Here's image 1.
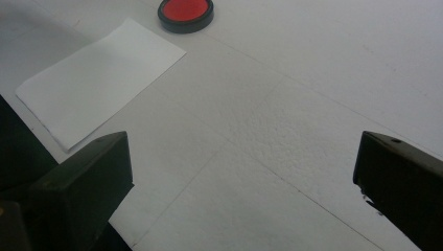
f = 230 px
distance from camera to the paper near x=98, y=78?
About 24.1 centimeters
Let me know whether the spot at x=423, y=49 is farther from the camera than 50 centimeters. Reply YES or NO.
NO
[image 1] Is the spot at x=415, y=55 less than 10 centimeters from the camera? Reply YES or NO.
NO
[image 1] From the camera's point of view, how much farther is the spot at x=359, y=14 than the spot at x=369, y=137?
About 18.8 centimeters
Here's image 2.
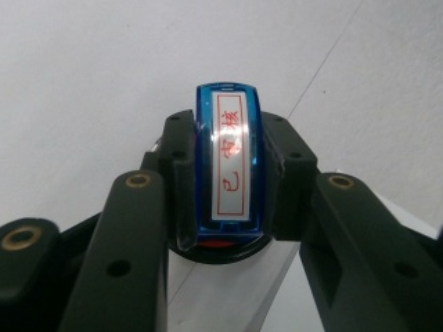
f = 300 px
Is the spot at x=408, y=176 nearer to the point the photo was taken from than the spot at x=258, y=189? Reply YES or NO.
NO
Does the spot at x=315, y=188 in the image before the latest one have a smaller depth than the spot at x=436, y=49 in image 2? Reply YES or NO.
YES
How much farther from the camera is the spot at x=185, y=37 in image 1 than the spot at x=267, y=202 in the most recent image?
16.9 centimeters
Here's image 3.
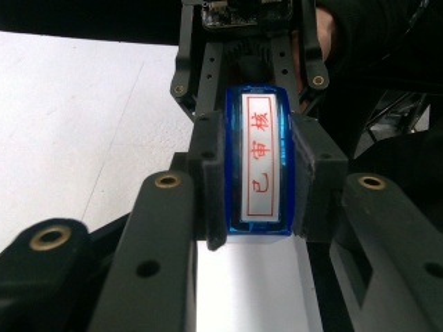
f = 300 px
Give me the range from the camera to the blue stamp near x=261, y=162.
About 10.4 centimeters
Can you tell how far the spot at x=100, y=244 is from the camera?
About 7.6 centimeters
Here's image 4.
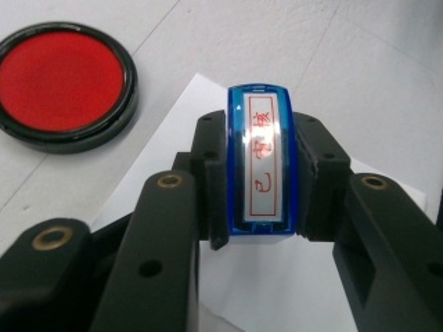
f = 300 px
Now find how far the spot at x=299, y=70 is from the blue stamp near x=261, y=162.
About 11.4 centimeters
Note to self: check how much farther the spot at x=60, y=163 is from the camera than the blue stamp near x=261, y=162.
About 4.8 centimeters
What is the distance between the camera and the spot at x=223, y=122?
About 10.6 centimeters
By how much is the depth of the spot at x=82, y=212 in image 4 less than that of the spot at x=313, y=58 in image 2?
4.3 centimeters
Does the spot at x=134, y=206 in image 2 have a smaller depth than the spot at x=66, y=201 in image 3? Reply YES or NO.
YES
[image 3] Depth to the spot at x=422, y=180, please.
About 28.3 centimeters
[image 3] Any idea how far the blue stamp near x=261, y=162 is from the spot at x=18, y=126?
About 34.8 centimeters
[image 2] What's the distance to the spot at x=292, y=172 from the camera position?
About 8.5 centimeters
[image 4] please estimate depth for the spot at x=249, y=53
About 18.6 centimeters
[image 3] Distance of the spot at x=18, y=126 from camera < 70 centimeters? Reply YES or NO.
YES
